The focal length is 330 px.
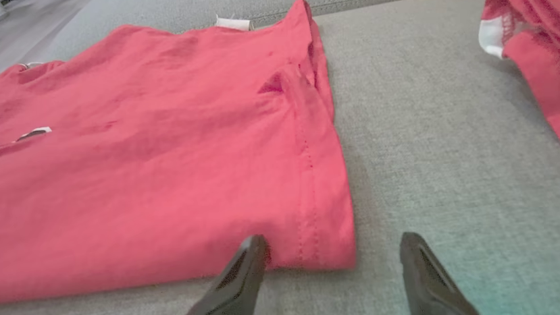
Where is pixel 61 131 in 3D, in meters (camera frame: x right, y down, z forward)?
(-0.114, -0.012, 0.195)

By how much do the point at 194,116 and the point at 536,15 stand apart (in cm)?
16.0

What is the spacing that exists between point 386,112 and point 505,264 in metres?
0.090

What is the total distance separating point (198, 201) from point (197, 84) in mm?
105

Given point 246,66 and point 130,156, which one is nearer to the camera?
point 130,156

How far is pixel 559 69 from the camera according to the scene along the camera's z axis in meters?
0.127

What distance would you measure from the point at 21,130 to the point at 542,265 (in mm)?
263

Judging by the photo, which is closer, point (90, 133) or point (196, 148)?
point (196, 148)

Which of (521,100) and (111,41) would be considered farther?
(111,41)

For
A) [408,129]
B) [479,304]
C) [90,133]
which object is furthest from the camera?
[90,133]

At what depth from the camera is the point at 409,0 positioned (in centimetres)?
30.1

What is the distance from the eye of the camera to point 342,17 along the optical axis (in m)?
0.286

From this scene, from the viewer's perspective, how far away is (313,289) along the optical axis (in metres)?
0.100

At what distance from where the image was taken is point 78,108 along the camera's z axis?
8.53 inches

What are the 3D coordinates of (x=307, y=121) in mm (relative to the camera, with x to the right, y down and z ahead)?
(11, -15, 142)

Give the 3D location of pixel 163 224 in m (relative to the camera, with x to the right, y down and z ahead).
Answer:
(-0.042, 0.024, 0.124)

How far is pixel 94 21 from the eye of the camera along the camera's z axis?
1.791 ft

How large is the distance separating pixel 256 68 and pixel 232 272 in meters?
0.152

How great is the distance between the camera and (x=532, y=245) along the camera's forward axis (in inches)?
3.69

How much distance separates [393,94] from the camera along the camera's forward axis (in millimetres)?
172

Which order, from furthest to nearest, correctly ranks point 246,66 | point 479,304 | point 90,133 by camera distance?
point 246,66
point 90,133
point 479,304

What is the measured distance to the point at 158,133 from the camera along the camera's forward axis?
0.163 meters

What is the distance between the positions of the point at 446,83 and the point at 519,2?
0.046m
